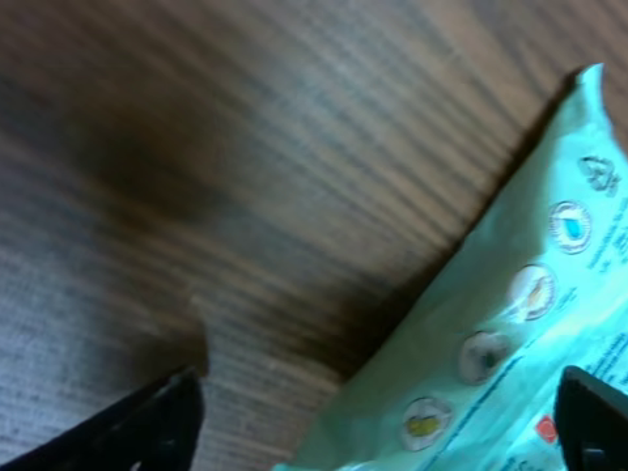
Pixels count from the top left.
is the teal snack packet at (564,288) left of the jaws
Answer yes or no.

No

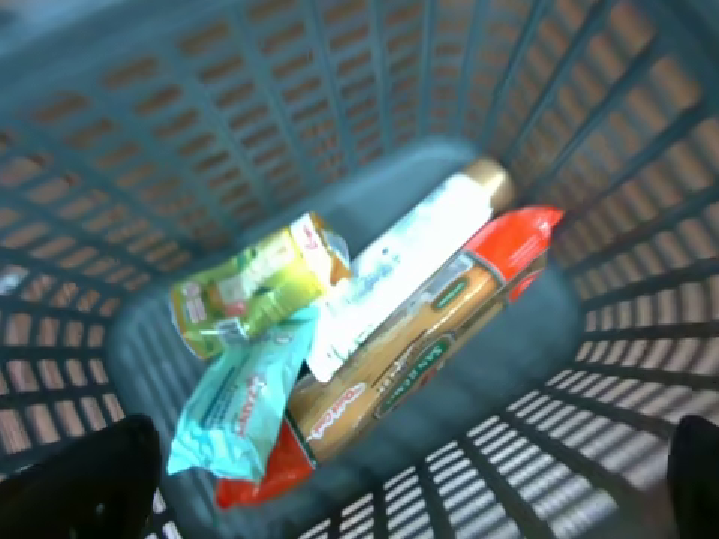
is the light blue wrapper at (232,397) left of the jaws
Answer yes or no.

Yes

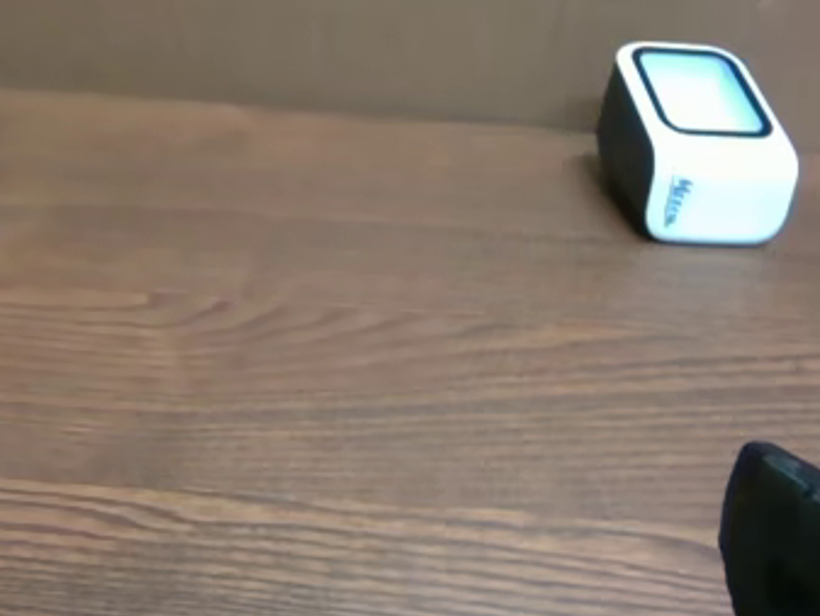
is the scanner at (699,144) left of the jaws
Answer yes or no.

No

